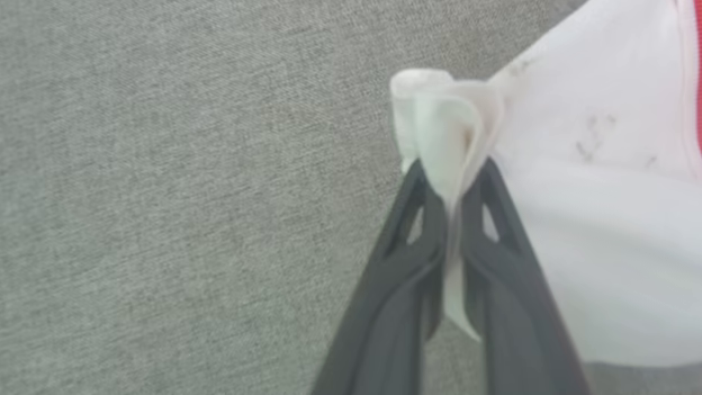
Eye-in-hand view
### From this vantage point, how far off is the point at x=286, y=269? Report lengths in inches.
~6.9 inches.

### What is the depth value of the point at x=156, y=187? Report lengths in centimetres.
~18.7 centimetres.

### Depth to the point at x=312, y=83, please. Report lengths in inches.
~7.2 inches.

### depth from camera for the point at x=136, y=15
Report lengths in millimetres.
~200 millimetres.

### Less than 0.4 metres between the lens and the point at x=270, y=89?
Yep.

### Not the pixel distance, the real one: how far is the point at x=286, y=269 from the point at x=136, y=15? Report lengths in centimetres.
~10.3 centimetres.

